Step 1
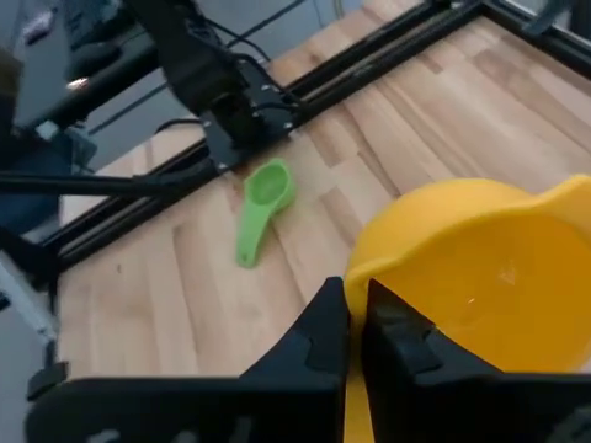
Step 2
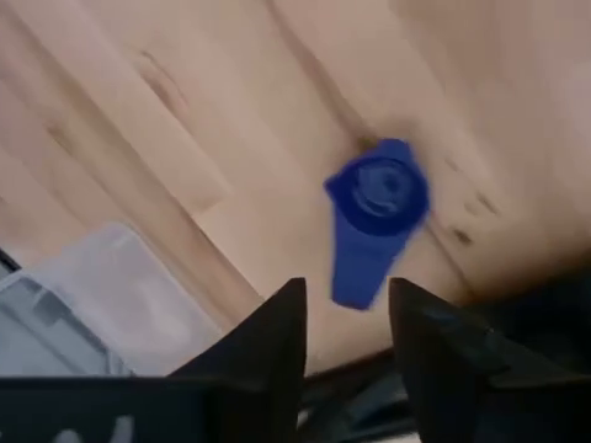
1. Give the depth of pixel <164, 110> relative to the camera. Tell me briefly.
The depth is 0.256 m.
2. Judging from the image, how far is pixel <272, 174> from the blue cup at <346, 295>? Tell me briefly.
~0.096 m
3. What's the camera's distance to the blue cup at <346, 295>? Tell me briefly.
It's about 0.270 m away.
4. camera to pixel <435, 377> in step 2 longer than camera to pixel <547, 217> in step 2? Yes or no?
No
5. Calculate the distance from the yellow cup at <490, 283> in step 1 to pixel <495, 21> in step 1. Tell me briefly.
0.532 m or so.
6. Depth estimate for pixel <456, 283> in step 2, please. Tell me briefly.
Maybe 0.254 m.
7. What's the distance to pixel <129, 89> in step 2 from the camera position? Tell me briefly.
I'd say 0.256 m.
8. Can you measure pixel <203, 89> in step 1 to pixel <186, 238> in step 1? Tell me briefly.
Roughly 0.196 m.
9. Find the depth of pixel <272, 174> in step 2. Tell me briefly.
0.255 m, roughly.
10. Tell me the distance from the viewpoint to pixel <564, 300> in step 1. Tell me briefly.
Its depth is about 0.119 m.
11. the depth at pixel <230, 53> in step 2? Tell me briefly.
0.227 m or so.
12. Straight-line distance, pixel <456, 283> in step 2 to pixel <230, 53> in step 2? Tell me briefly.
Around 0.197 m, point to point.
